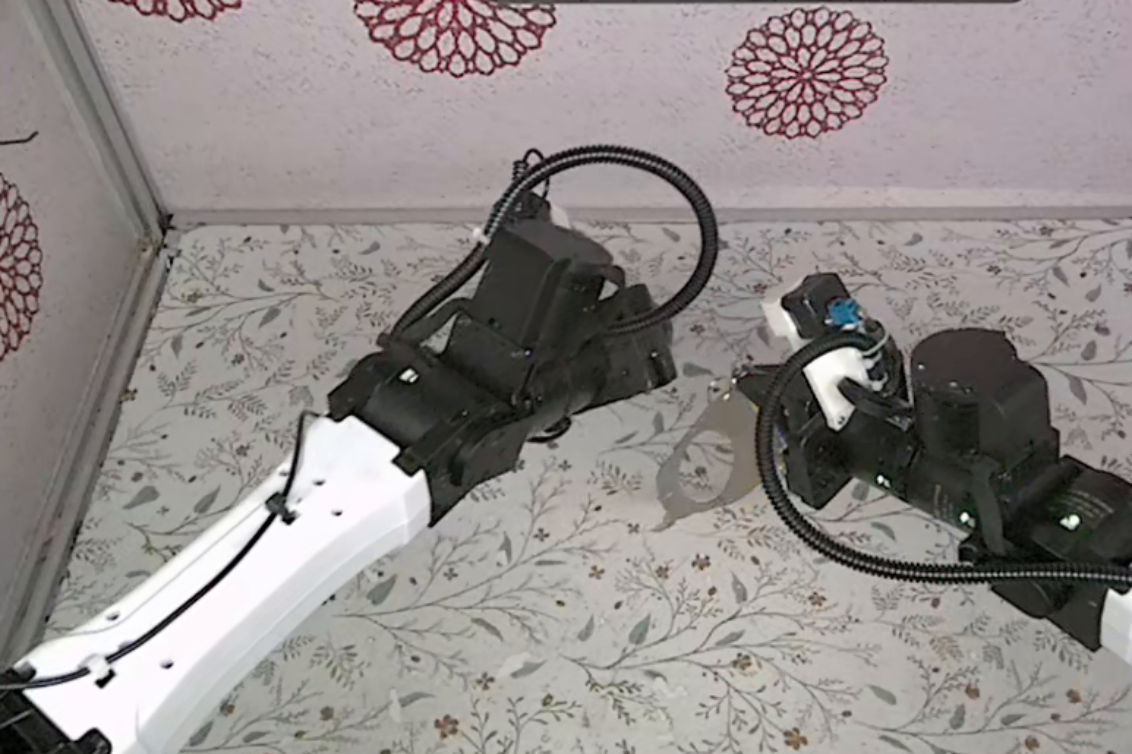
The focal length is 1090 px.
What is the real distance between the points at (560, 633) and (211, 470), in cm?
37.1
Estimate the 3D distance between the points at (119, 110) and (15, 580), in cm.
48.7
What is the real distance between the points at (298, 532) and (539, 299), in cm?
16.8
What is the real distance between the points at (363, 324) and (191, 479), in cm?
23.2
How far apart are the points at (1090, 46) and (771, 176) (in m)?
0.358
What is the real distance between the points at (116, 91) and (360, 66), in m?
0.262
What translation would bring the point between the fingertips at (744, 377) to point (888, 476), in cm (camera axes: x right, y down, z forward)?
7.3, 5.4, -11.3
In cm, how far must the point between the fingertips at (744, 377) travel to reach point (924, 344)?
18.6
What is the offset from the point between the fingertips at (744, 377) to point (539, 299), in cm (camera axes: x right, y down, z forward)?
-12.9, -5.1, -19.5
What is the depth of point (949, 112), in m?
1.192
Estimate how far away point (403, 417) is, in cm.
53.8
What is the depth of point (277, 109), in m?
1.168
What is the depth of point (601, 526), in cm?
99.3
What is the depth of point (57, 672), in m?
0.431
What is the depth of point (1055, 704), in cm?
88.6
